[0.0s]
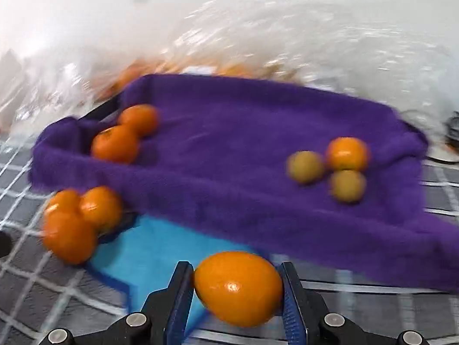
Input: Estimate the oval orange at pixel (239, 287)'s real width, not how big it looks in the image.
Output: 3.5 centimetres
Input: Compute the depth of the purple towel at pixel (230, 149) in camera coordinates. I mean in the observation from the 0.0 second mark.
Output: 24.5 centimetres
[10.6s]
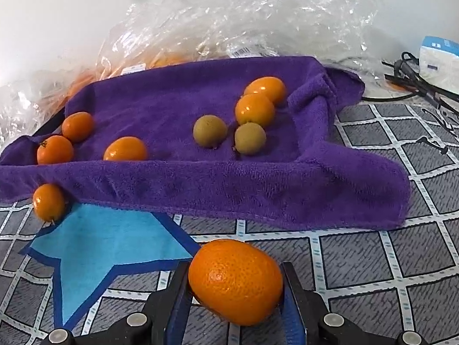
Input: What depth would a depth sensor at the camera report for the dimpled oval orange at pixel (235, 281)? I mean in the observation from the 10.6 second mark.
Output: 9.4 centimetres
